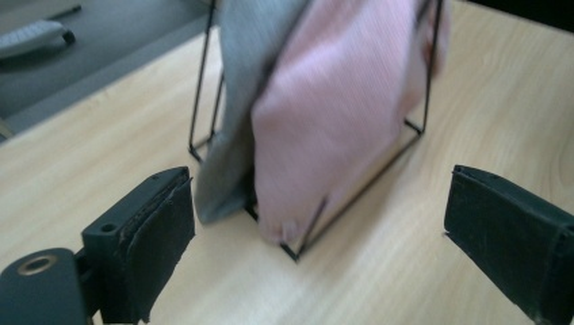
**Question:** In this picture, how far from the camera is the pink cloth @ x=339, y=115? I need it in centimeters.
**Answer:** 13.2 cm

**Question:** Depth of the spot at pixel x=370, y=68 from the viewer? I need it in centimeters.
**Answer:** 11.8 cm

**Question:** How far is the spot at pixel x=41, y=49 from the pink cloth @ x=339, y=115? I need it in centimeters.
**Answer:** 188.1 cm

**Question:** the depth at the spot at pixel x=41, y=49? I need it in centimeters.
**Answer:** 144.0 cm

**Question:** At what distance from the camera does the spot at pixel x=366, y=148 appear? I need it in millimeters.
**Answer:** 138 mm

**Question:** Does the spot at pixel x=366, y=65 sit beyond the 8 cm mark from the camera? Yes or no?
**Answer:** Yes

